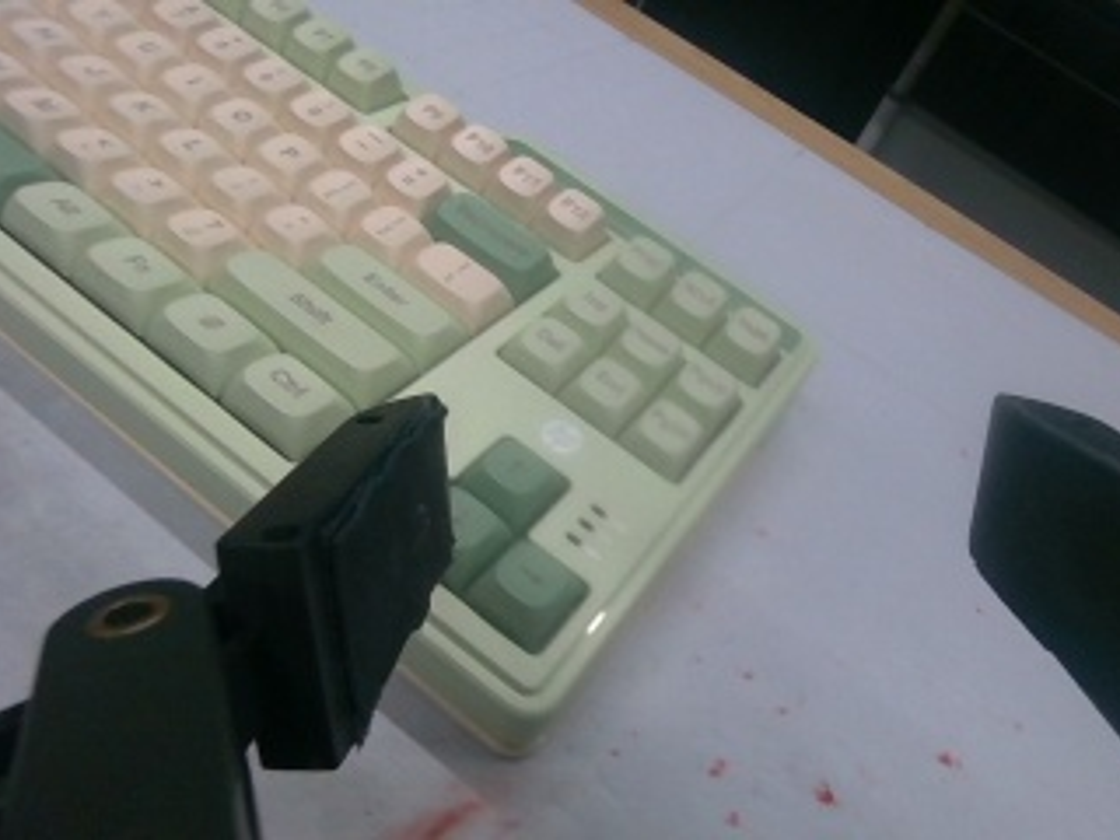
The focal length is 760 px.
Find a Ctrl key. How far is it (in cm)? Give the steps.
Pixel: (281, 397)
Edges: (260, 435), (313, 374)
Apparent span = √((313 − 260)² + (435 − 374)²) = 81 px
Real span ≈ 1.7 cm
Distance from the camera = focal length × real span / apparent span = 760 × 1.7 / 81 = 16.0 cm
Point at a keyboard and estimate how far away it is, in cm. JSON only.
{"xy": [260, 243], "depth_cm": 19.2}
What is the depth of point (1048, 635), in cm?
8.7
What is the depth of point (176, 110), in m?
0.21
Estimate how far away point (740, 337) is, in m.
0.22
